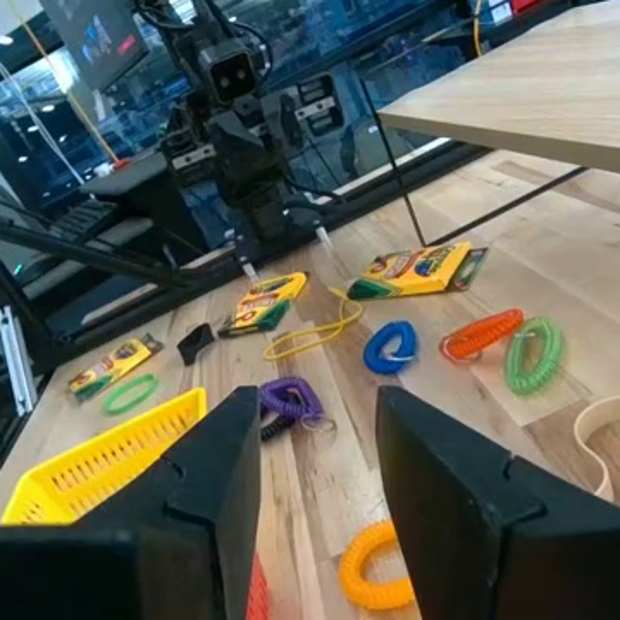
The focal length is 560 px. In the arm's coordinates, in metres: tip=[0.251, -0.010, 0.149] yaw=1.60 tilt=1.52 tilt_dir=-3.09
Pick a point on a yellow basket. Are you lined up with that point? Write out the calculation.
Yellow basket: pixel (81, 476)
Where the gripper would land if lowered vertically: below the picture
Gap right in the picture ≈ -0.233 m
Gap up in the picture ≈ 0.230 m
Picture right, in the arm's axes = (cos(yaw), sin(yaw)) = (cos(1.60), sin(1.60)) = (-0.029, 1.000)
Picture up, in the arm's axes = (-sin(yaw), cos(yaw)) = (-1.000, -0.029)
Move = gap right × picture right + gap up × picture up = -0.233 × (-0.029, 1.000) + 0.230 × (-1.000, -0.029) = (-0.223, -0.240) m
New position = tip + move = (0.251, -0.010) + (-0.223, -0.240) = (0.028, -0.250) m
Distance to move = √((-0.223)² + (-0.240)²) = 0.328 m
Lined up (within 0.02 m)? 0.328 ≥ 0.02, so no
